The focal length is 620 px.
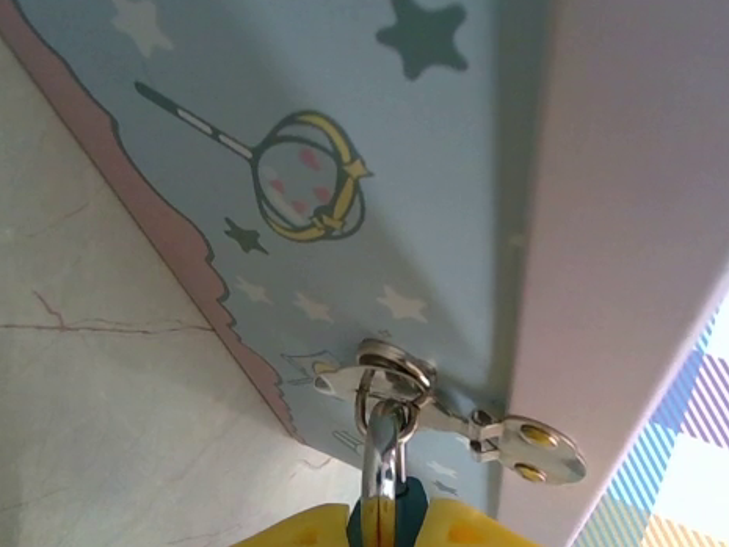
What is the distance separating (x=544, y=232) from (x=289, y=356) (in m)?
0.066

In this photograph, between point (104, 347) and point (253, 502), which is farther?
point (253, 502)

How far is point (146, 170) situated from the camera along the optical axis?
80mm

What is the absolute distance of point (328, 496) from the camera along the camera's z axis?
207mm

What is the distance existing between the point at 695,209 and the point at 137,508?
0.108 meters

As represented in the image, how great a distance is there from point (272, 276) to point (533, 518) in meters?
0.072

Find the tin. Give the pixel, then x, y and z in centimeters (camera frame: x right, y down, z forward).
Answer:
(356, 118), at (-0.1, -1.4, 5.7)

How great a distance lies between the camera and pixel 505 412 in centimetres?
8.6

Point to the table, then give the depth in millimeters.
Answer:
(27, 402), 85 millimeters

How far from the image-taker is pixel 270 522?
17.2cm

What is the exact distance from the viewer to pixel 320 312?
0.091 metres

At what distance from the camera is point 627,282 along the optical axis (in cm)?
5.6

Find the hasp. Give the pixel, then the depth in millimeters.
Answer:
[397,370], 86 millimeters

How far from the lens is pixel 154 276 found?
0.101m

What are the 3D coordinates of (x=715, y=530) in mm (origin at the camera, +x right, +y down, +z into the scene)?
(350, 256, 587)

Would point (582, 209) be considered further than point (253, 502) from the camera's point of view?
No

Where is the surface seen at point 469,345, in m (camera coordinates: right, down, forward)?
(0.013, 0.009, 0.077)

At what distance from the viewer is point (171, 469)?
4.77 inches

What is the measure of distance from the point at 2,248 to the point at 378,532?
0.193 ft

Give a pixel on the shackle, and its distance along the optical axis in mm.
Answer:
[383,455], 86 mm

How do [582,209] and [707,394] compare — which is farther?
[707,394]
